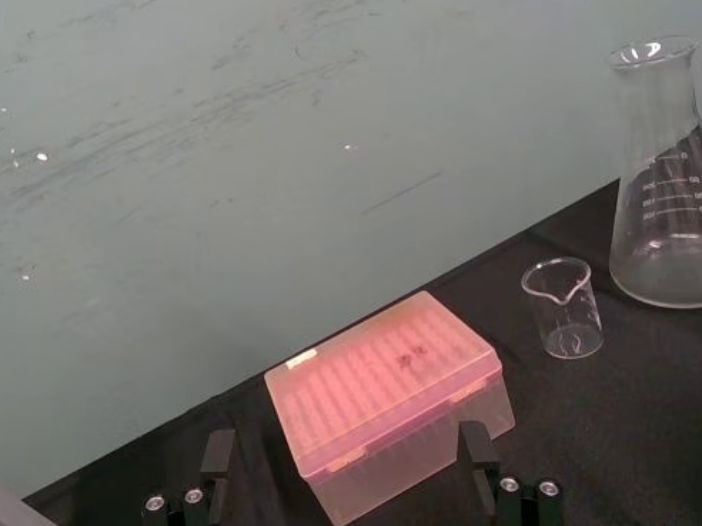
Work out how far the spot at pixel (430,211) is from the camera's viewpoint.
Options: 71.8 cm | 34.1 cm
71.8 cm
Say how far the spot at pixel (264,234) is from the spot at pixel (430,211).
Options: 21.2 cm | 43.9 cm
21.2 cm
Please report the distance between the lens and the spot at pixel (80,223).
Options: 57.9 cm | 27.4 cm
57.9 cm
i need the depth for the spot at pixel (264,234)
Options: 231.0 cm | 65.4 cm | 123.0 cm | 34.8 cm
65.4 cm
Depth reading at the spot at pixel (474,466)?
Options: 58.4 cm | 16.2 cm | 8.5 cm | 30.8 cm
16.2 cm
The spot at pixel (331,3) and the spot at pixel (474,466): distance?
Options: 55.2 cm | 33.2 cm
55.2 cm
